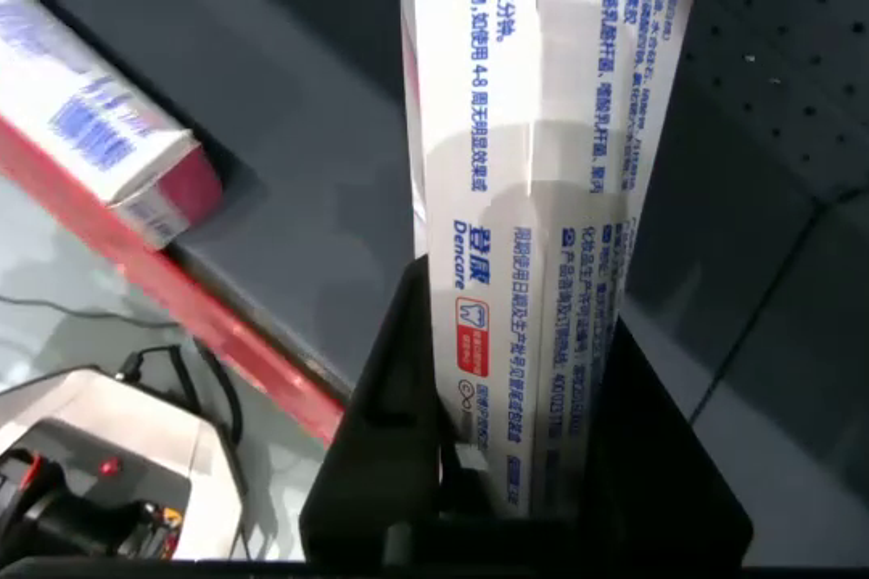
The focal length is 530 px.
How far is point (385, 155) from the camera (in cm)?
29.5
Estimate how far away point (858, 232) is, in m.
0.350
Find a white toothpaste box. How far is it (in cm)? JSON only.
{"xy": [18, 58], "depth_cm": 21.3}
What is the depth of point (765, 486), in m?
0.301
